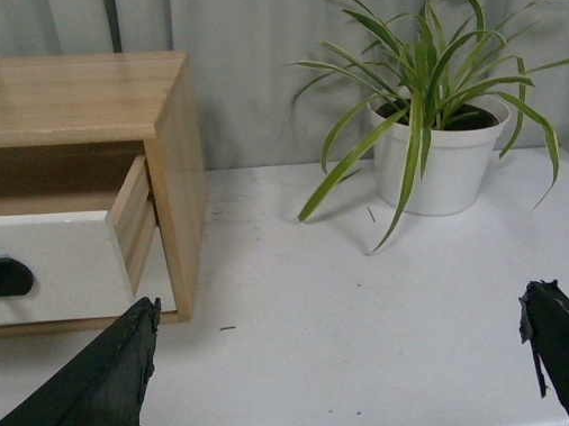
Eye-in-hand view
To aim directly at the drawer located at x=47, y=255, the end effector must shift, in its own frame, down.
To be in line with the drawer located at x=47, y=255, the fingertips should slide 5.9 inches left.
